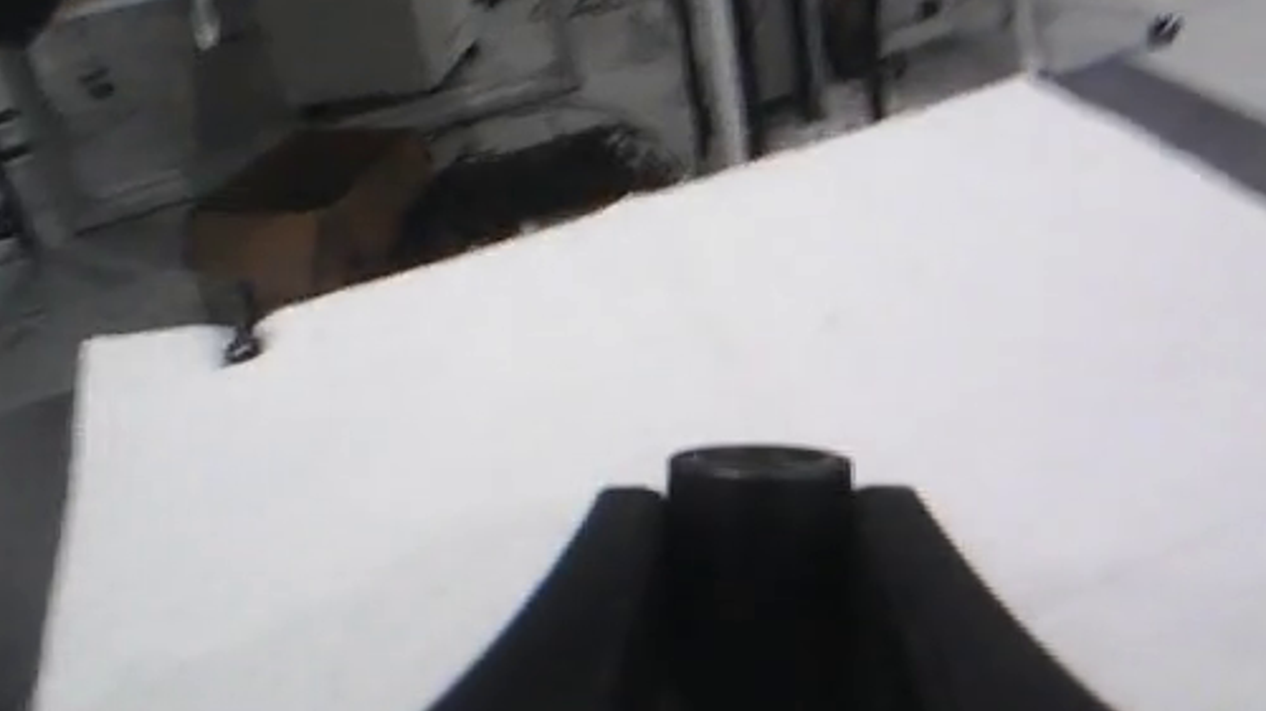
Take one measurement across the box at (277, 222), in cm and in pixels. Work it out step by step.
Physical size: about 40.5 cm
Endpoints: (189, 249), (429, 178)
Apparent size = sqrt((429 - 189)^2 + (249 - 178)^2) = 250 px
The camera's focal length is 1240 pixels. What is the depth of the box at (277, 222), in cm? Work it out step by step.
Depth = focal length * physical size / apparent size = 1240 * 40.5 / 250 = 200.9 cm
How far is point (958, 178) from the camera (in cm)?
74.7
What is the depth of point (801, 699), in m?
0.106
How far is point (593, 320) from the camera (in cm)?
66.6
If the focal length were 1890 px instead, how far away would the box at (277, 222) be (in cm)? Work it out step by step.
Depth = focal length * physical size / apparent size = 1890 * 40.5 / 250 = 306.2 cm
